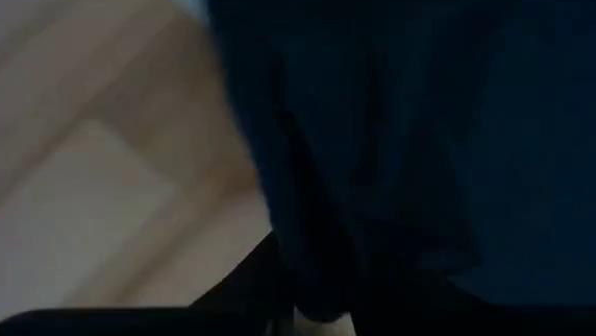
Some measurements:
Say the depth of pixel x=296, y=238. 0.09 metres.
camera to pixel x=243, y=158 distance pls 0.14 metres.
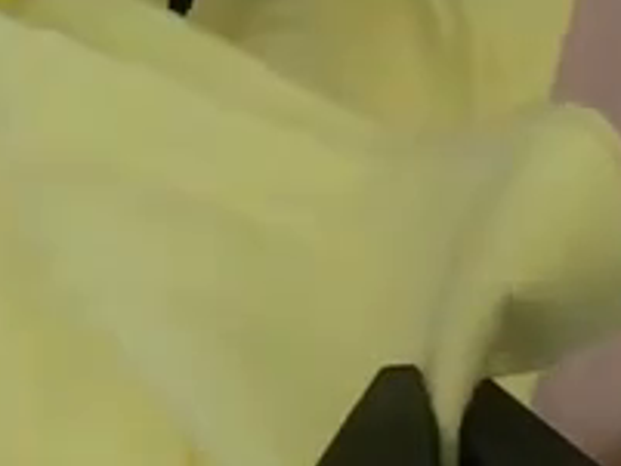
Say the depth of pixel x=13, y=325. 0.27 metres.
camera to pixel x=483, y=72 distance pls 0.28 metres.
